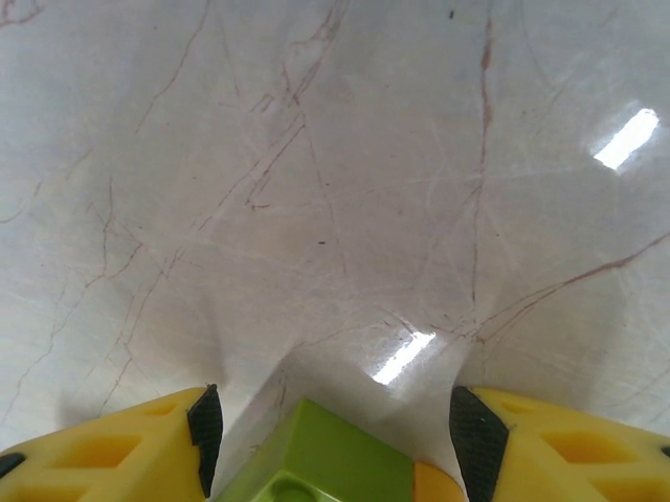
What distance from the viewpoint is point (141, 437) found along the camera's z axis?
6.8cm

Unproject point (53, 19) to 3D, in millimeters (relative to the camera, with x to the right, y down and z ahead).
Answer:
(-46, -39, 68)

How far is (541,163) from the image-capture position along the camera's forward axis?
6.5 cm

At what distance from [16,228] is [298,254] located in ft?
0.20

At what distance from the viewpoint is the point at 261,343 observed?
9.0 centimetres

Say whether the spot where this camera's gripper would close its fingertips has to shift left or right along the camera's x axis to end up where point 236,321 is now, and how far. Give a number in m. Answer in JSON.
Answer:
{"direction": "left", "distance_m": 0.022}

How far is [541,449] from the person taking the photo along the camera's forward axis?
6.2 cm

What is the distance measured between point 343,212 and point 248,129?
2.2cm

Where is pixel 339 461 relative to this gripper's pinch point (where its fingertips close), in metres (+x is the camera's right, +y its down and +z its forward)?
(0.001, 0.009, -0.006)

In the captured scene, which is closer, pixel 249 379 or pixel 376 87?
pixel 376 87

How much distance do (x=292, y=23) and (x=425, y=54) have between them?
2.1 cm

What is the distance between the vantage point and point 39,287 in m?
0.09

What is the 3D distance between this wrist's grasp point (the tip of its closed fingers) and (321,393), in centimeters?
0.4

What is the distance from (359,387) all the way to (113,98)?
75mm

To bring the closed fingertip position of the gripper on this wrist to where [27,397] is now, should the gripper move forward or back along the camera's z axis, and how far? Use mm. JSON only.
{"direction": "forward", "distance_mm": 20}

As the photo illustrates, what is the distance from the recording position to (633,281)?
0.231ft

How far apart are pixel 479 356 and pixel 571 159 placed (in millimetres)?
41

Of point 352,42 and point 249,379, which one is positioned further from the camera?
point 249,379

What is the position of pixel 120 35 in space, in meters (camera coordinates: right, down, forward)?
(-0.034, -0.036, 0.067)

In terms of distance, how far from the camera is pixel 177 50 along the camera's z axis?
0.218 ft

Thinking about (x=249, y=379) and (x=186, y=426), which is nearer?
(x=186, y=426)

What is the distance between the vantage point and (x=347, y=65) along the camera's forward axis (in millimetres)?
63

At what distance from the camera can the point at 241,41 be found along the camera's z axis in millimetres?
64

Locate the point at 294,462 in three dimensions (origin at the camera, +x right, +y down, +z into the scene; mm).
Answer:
(-7, 42, 81)

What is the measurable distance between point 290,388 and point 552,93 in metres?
0.08
